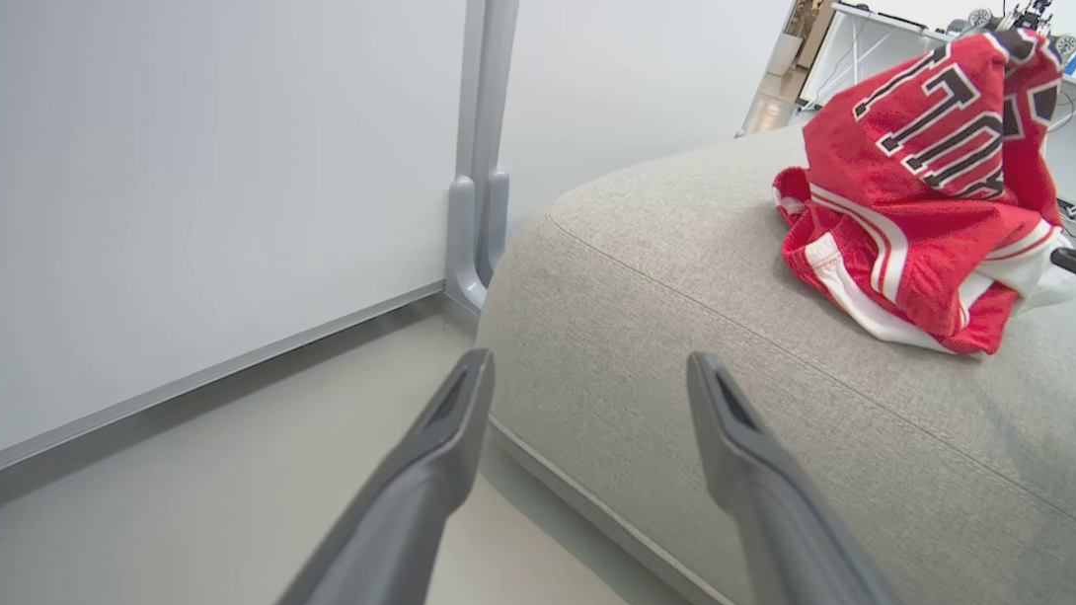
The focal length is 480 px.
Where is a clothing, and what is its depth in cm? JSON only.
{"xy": [919, 203], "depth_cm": 30.3}
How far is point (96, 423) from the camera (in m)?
0.44
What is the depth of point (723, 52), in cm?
106.0
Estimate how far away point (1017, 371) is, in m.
0.32
